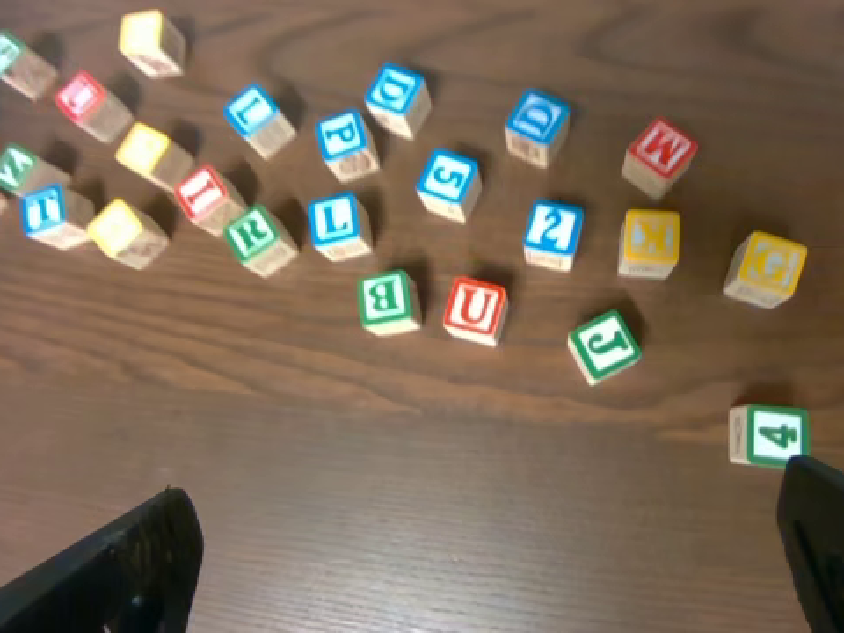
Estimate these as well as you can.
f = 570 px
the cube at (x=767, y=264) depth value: 31 centimeters
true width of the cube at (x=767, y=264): 3 centimeters
